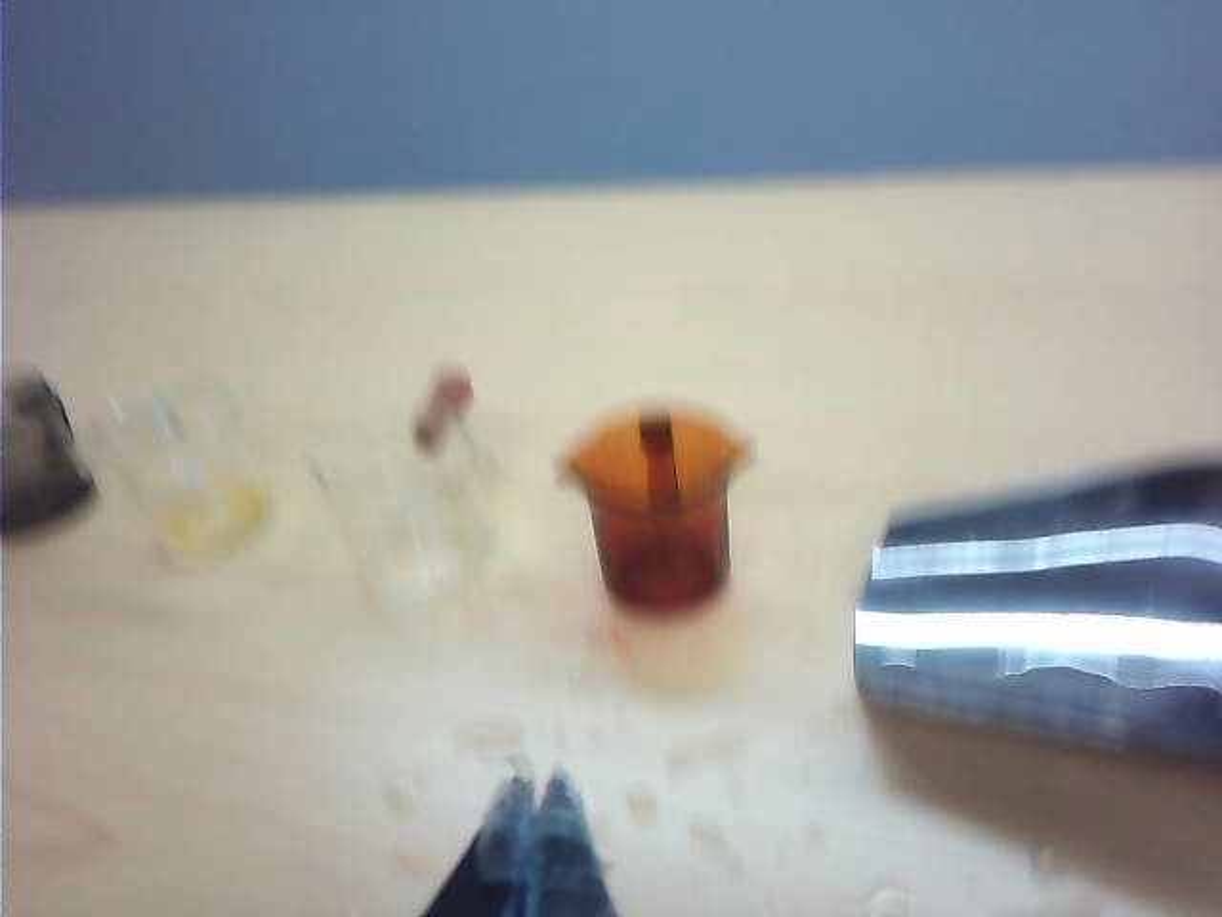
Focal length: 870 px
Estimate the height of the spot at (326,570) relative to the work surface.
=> 0mm
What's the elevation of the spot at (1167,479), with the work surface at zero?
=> 39mm
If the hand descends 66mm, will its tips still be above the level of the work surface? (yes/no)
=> Yes
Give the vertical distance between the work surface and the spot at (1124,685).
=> 17mm
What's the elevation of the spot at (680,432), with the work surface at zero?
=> 53mm
